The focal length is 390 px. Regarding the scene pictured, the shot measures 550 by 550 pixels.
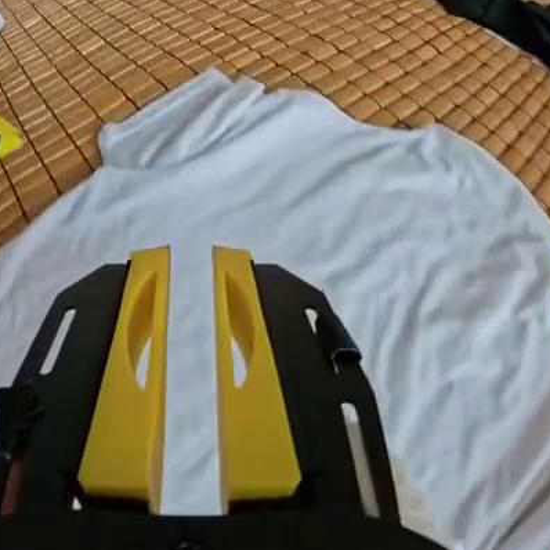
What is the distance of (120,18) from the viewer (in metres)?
0.478

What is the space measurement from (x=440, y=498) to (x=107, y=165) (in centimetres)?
39.9

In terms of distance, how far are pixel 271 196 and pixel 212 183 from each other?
0.055 metres

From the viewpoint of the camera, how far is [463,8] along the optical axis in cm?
47.9

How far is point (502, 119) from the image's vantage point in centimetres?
40.3

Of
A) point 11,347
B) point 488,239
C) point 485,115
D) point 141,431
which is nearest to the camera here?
point 141,431

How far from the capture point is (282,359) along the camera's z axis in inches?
3.24

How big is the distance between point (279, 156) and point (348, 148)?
0.068m

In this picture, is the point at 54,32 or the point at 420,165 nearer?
the point at 420,165

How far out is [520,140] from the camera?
390 millimetres

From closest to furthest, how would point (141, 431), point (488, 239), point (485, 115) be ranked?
1. point (141, 431)
2. point (488, 239)
3. point (485, 115)

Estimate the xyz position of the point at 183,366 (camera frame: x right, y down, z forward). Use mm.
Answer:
(-66, 68, 273)

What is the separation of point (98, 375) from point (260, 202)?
27.7cm

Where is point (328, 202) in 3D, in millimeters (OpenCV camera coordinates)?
(48, -63, 339)

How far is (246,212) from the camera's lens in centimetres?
33.0

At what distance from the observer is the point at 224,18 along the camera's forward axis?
0.469m

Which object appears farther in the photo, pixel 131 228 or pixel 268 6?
pixel 268 6

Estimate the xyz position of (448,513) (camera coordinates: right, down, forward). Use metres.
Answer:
(0.131, 0.168, 0.240)

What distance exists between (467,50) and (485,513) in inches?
20.99

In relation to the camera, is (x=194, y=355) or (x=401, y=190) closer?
(x=194, y=355)

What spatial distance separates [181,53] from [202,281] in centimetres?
31.9

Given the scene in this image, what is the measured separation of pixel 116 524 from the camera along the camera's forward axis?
4.6 cm

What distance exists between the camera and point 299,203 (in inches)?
13.24
